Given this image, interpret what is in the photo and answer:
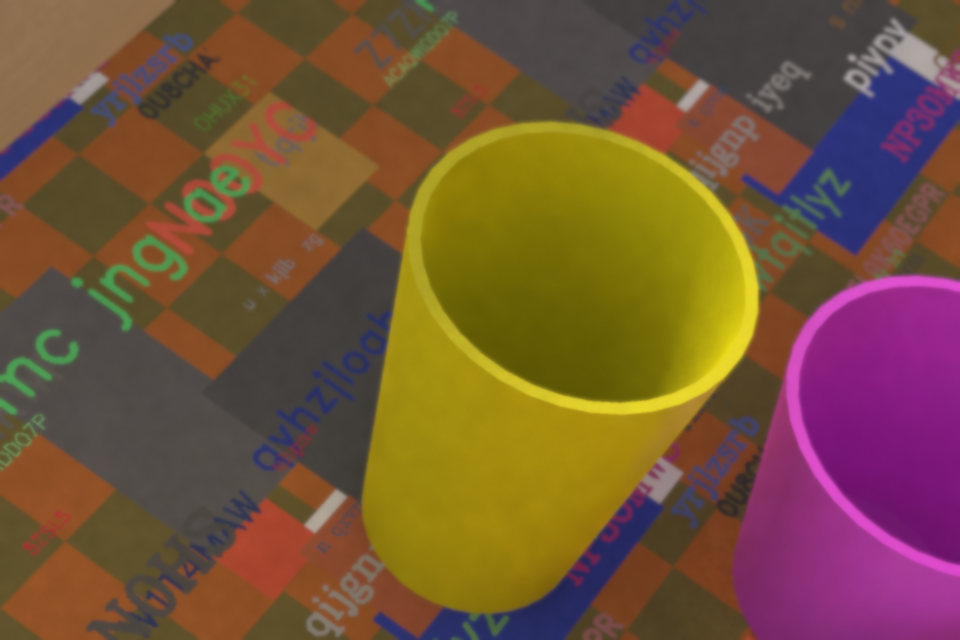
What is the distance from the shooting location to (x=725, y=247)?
58.9cm

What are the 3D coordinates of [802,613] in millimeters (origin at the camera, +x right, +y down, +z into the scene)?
(79, 72, 629)

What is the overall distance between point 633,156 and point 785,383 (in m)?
0.065

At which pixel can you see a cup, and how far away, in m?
(563, 312), 0.635 m

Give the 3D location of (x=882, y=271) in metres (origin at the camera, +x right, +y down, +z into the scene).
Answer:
(0.116, -0.014, 0.740)

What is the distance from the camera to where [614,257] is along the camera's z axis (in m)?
0.618

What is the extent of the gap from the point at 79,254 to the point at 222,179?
0.048m

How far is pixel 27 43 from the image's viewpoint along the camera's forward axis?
75.2 centimetres

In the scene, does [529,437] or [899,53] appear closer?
[529,437]

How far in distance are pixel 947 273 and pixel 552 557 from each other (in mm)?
188

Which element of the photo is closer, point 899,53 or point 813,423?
point 813,423

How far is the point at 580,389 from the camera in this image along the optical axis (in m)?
0.647

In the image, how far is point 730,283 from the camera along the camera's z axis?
587mm

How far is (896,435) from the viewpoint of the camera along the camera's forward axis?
2.193 ft

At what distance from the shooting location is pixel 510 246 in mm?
620

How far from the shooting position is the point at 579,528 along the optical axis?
605 mm

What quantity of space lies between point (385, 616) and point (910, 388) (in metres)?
0.146

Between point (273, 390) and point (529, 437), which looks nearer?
point (529, 437)
